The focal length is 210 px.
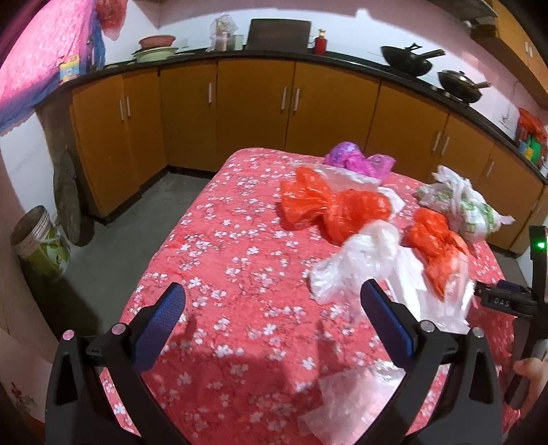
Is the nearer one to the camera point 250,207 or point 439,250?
point 439,250

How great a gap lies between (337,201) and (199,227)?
16.3cm

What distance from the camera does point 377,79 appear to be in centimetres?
67.4

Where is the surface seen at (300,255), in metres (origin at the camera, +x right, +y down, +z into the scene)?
(0.029, 0.035, 0.223)

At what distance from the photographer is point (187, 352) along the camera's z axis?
0.131 metres

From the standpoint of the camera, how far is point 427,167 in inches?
33.13

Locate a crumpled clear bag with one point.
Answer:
(362, 259)

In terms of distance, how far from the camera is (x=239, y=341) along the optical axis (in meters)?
0.146

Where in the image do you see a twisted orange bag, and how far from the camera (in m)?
[328, 205], 0.235 m

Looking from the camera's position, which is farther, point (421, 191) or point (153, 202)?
point (153, 202)

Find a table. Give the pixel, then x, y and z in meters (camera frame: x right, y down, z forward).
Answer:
(219, 246), at (-0.059, 0.025, 0.221)

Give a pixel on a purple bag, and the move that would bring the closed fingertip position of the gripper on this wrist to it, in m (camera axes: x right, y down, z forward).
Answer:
(356, 163), offset (0.142, -0.137, 0.203)

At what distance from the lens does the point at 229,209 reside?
10.63 inches

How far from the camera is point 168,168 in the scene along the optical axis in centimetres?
128.1

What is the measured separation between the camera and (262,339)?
0.149m

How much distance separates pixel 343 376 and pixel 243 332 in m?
0.089

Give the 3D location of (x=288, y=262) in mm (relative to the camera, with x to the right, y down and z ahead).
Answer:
(16, 41, 213)

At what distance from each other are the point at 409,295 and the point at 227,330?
0.623ft

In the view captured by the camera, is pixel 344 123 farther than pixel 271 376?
Yes

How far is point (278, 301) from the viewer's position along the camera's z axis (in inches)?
7.01

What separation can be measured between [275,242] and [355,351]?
0.141 metres
